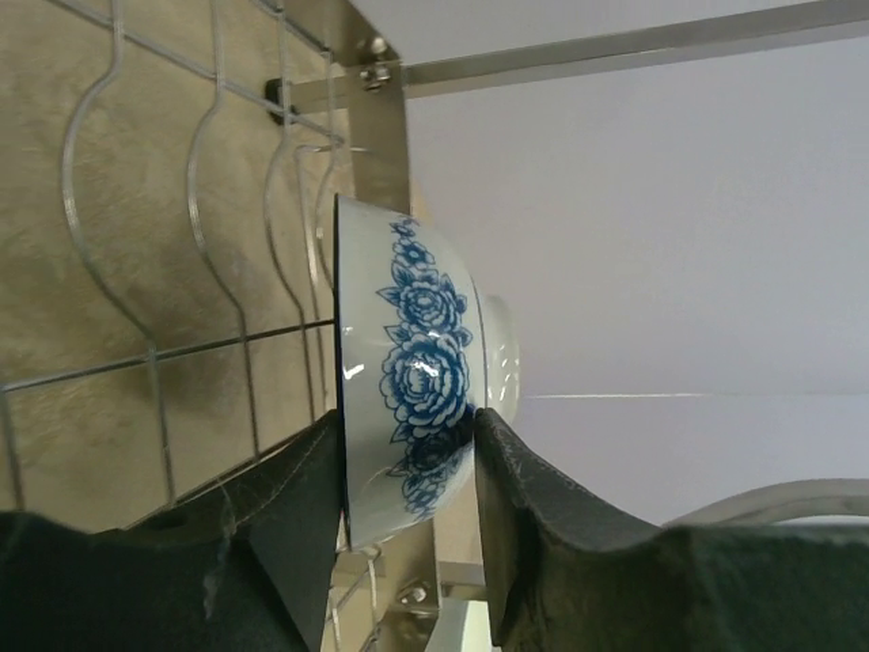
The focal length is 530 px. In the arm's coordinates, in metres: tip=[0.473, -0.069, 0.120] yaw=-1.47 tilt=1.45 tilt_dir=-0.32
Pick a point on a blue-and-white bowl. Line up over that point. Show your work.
Blue-and-white bowl: pixel (427, 352)
Going straight down, the gripper lands at: (111, 430)
Offset right in the image ≈ -0.017 m (measured parallel to the ground, though from here the point appears right of the landing spot)
Offset up in the image ≈ 0.015 m
Image right, in the arm's axes = (cos(yaw), sin(yaw)) = (cos(-1.47), sin(-1.47)) = (0.101, -0.995)
Image up, in the arm's axes = (-sin(yaw), cos(yaw)) = (0.995, 0.101)
Move = offset right × image right + offset up × image up = -0.017 × (0.101, -0.995) + 0.015 × (0.995, 0.101) = (0.013, 0.018) m
Target = tip + move = (0.473, -0.069) + (0.013, 0.018) = (0.486, -0.051) m
Distance to move = √(0.013² + 0.018²) = 0.022 m
Already lined up (within 0.02 m)? 0.022 ≥ 0.02, so no
